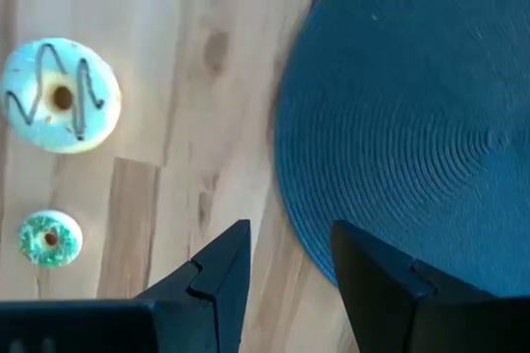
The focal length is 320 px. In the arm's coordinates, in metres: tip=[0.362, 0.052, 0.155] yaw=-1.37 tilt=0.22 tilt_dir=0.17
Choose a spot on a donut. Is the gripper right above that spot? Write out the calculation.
Donut: pixel (58, 87)
Spot straight below the gripper: (277, 171)
Gap right in the picture ≈ -0.165 m
Gap up in the picture ≈ 0.066 m
Picture right, in the arm's axes = (cos(yaw), sin(yaw)) = (cos(-1.37), sin(-1.37)) = (0.199, -0.980)
Picture up, in the arm's axes = (-sin(yaw), cos(yaw)) = (0.980, 0.199)
Move = gap right × picture right + gap up × picture up = -0.165 × (0.199, -0.980) + 0.066 × (0.980, 0.199) = (0.032, 0.175) m
New position = tip + move = (0.362, 0.052) + (0.032, 0.175) = (0.394, 0.227) m
Length of the move = √(0.032² + 0.175²) = 0.178 m
Lined up (within 0.02 m)? 0.178 ≥ 0.02, so no
